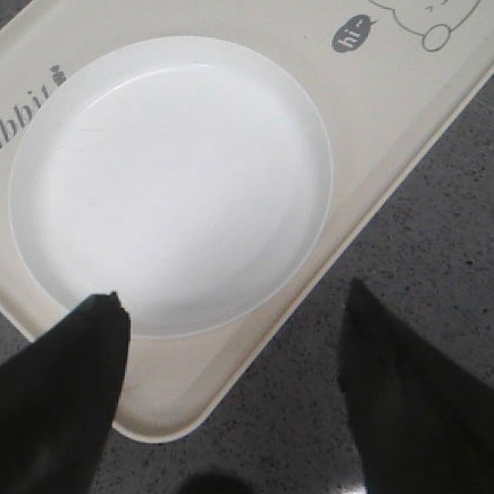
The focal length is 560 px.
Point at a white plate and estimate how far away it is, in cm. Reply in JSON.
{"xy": [170, 175], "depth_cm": 33.2}
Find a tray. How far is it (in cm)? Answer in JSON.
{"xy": [390, 42], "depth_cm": 35.0}
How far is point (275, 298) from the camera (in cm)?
29.9
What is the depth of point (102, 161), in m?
0.340
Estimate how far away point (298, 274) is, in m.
0.302
